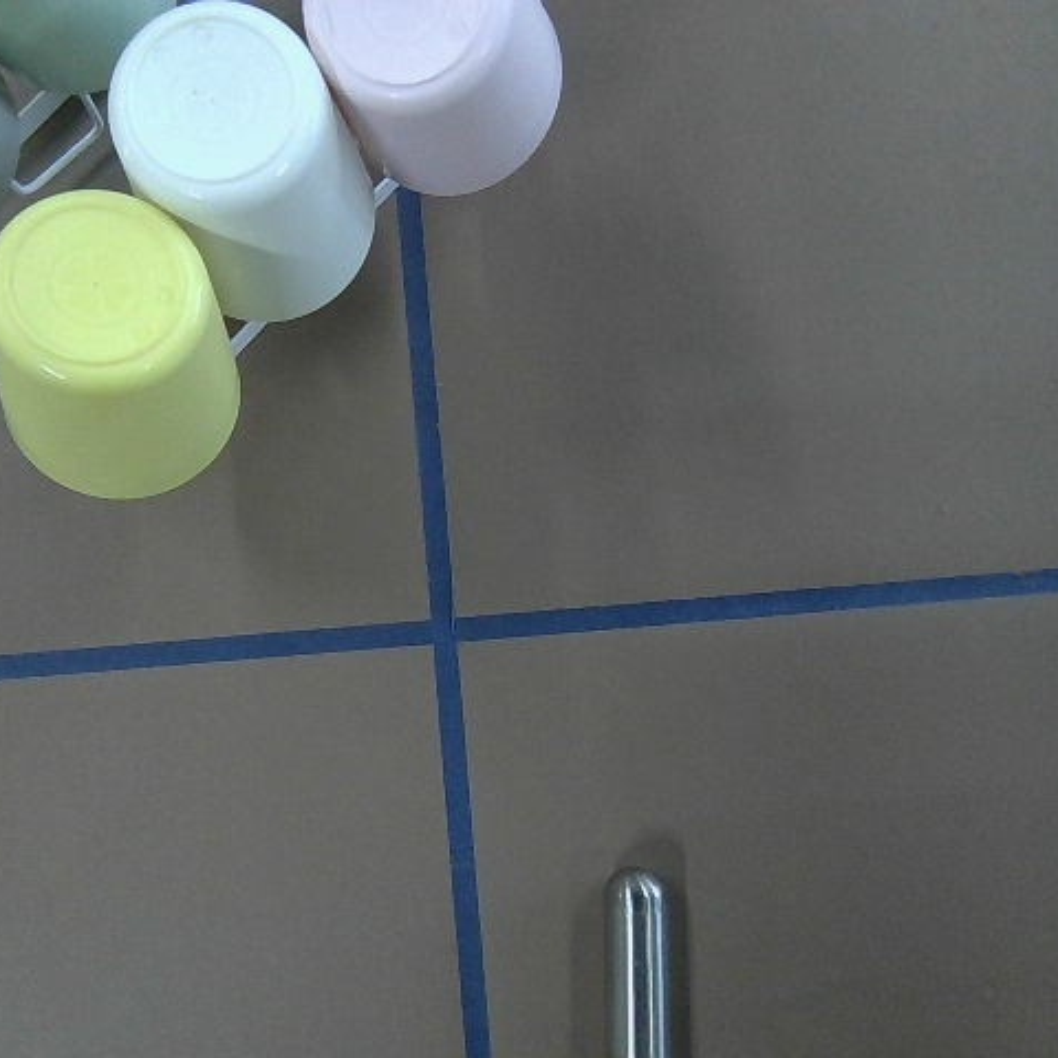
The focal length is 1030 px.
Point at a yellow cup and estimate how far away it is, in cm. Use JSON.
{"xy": [106, 331], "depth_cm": 26.5}
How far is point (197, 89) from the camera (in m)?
0.268
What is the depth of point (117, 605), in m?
0.414
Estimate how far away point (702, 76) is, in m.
0.425
